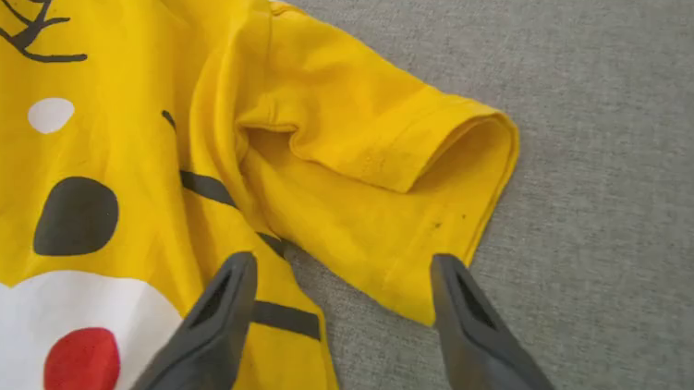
What depth does the camera see the spot at pixel (93, 285) at?
around 13.7cm
Does the spot at pixel (447, 151) appear deeper in the image than the spot at pixel (666, 347)? Answer yes or no.
yes
Need the farther of the spot at pixel (395, 12) and the spot at pixel (79, 127) from the camera.
the spot at pixel (395, 12)
distance from the spot at pixel (666, 347) to the spot at pixel (447, 151)?
around 8.8cm
How distant is the spot at pixel (79, 127) from the spot at pixel (93, 285)?
around 7.1cm
